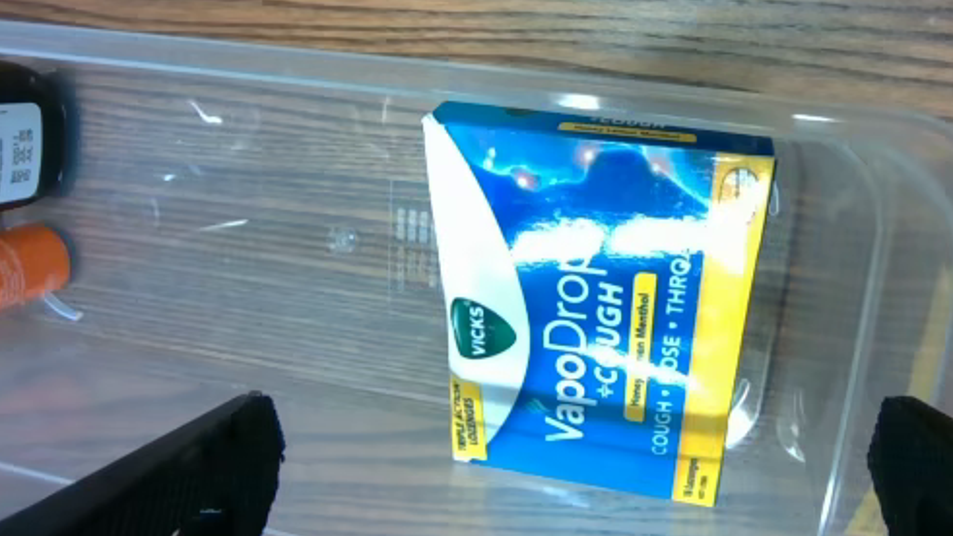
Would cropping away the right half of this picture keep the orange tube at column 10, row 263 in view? yes
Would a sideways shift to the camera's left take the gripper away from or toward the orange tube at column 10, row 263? toward
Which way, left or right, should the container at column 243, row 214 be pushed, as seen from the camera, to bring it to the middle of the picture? right
